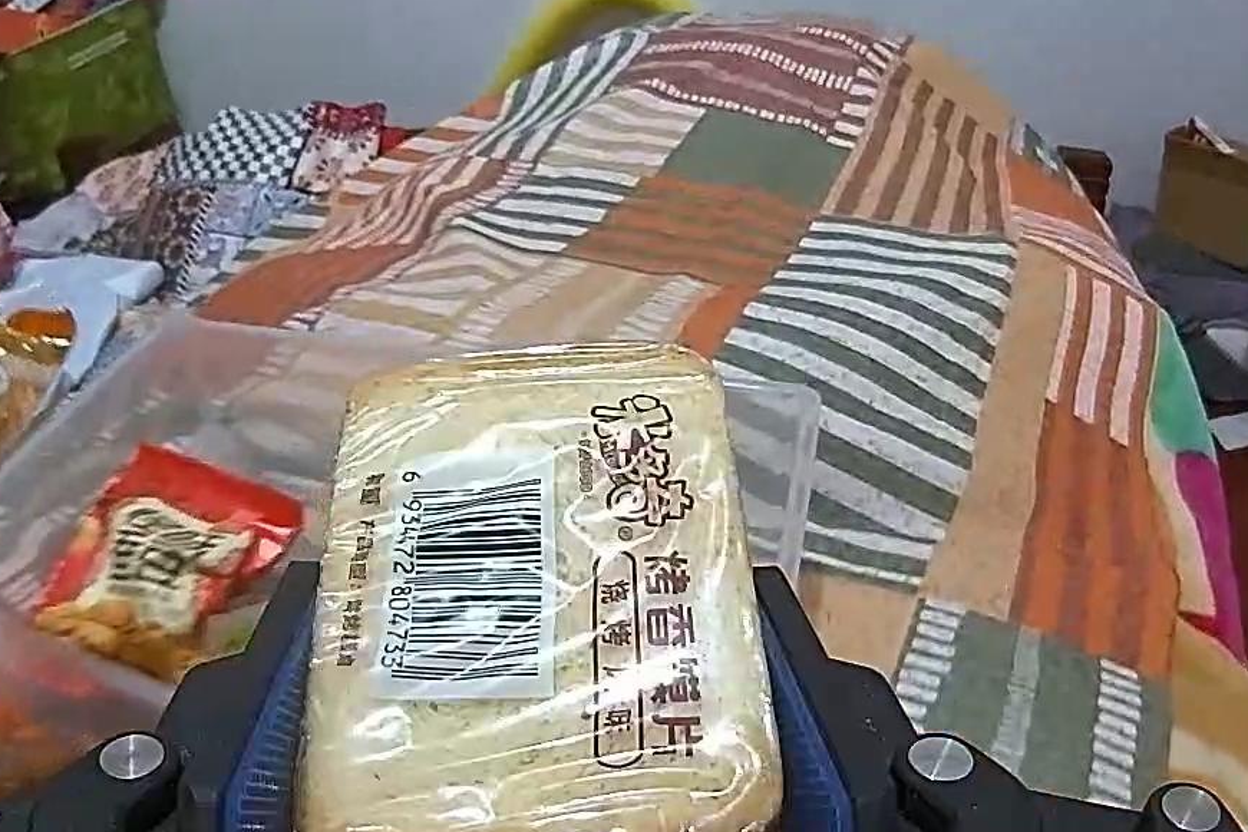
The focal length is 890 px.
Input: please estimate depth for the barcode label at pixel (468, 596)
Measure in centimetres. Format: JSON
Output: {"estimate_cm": 10.2}
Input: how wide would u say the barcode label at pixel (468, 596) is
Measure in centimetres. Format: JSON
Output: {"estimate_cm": 2.0}
